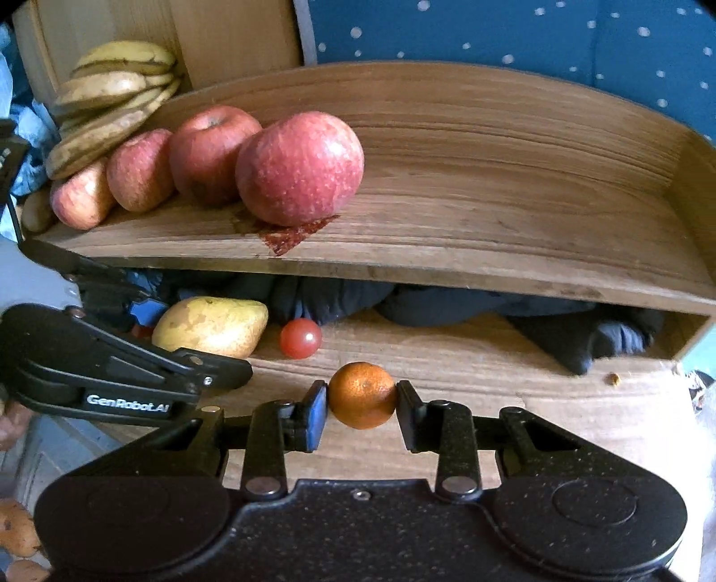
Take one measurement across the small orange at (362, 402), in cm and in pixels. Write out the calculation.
Real size ≈ 2.8 cm
Edge pixels: (362, 361), (362, 429)
Size in pixels = 429 − 361 = 68 px
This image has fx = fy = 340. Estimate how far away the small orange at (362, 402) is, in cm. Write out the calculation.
Depth = focal length × real size / size in pixels = 340 × 2.8 / 68 = 14.0 cm
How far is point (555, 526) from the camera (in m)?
0.04
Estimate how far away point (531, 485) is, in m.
0.05
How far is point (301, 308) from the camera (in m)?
0.20
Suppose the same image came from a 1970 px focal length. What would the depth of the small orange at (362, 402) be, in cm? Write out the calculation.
Depth = focal length × real size / size in pixels = 1970 × 2.8 / 68 = 81.1 cm
